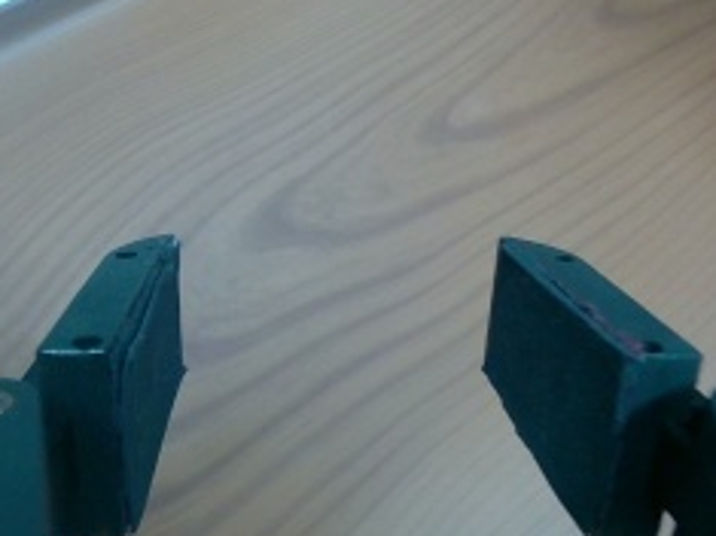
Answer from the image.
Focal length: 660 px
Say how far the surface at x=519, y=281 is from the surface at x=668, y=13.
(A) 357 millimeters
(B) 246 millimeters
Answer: (B)
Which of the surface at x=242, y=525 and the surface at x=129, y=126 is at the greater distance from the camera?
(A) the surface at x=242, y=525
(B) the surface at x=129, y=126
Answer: (B)
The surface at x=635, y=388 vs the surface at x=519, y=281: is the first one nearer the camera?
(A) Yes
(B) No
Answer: (A)
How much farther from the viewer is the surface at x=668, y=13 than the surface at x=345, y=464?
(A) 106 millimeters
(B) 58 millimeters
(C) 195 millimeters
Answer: (A)
